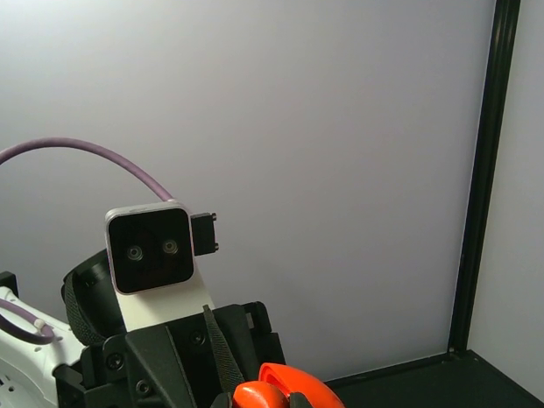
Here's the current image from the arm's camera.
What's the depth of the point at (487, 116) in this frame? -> 77.1 centimeters.
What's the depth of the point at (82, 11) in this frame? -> 52.9 centimeters.
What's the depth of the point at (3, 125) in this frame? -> 53.3 centimeters.
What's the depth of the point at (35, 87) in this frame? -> 53.4 centimeters.
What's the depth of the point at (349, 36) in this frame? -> 66.0 centimeters.
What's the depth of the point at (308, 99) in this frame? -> 66.4 centimeters.
